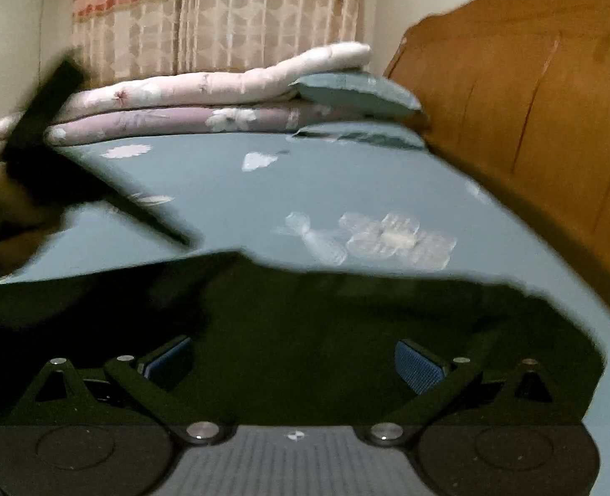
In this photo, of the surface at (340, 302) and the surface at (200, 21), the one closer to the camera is the surface at (340, 302).
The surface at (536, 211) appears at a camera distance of 46 centimetres.
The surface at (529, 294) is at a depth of 22 centimetres.
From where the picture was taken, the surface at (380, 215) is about 47 centimetres away.
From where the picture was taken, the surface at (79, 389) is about 6 centimetres away.
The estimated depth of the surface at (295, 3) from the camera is 183 centimetres.
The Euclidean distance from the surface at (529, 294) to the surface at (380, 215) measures 27 centimetres.
